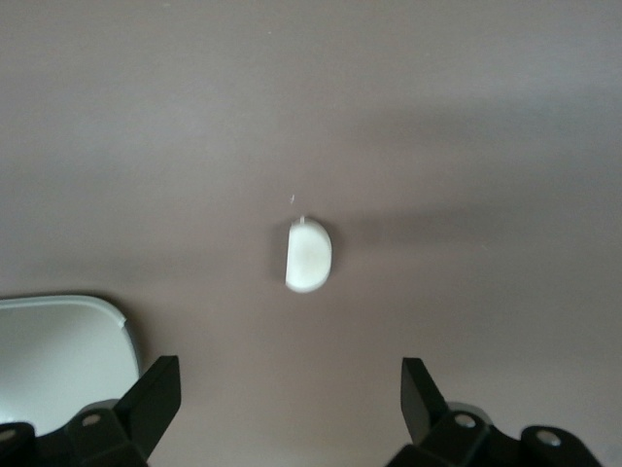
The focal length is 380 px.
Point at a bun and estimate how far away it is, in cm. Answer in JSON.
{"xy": [308, 256], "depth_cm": 34.9}
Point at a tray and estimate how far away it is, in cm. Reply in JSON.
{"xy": [58, 355], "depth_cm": 36.2}
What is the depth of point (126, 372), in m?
0.39
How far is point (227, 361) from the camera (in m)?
0.42
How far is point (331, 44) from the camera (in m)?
0.32
